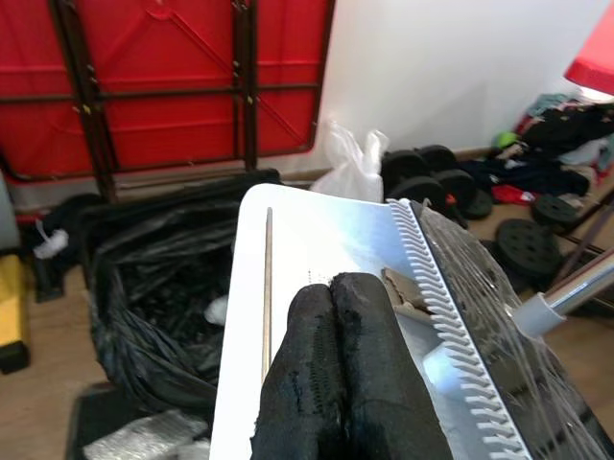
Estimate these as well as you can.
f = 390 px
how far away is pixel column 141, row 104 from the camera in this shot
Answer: 966 mm.
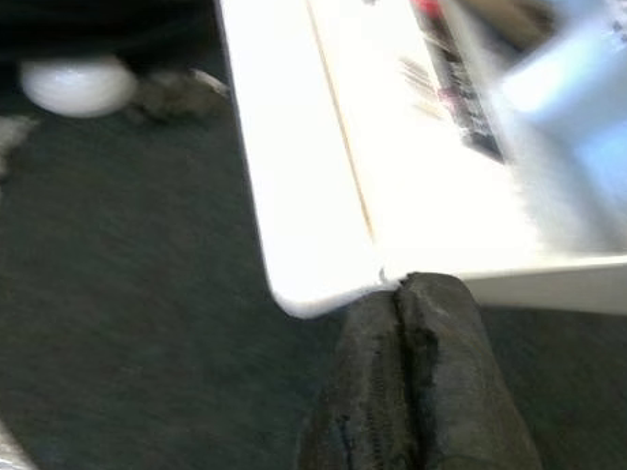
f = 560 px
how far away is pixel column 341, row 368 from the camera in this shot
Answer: 75 mm.
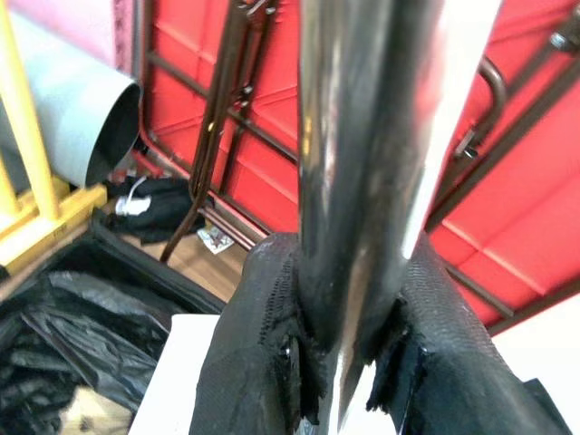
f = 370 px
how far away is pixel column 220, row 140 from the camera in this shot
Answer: 737 mm.
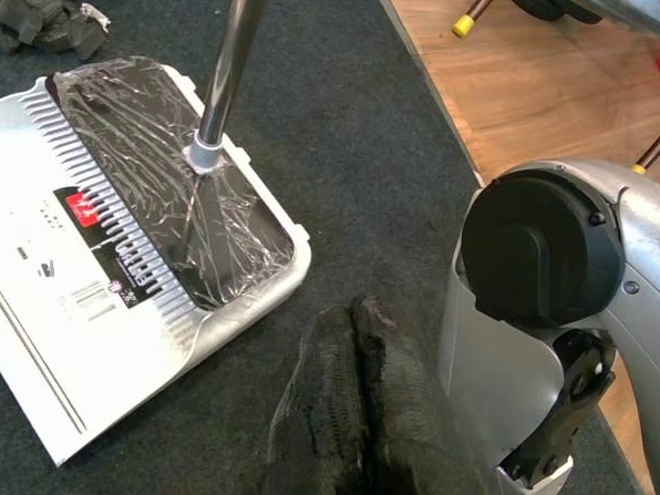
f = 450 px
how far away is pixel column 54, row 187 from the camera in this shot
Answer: 355 mm.
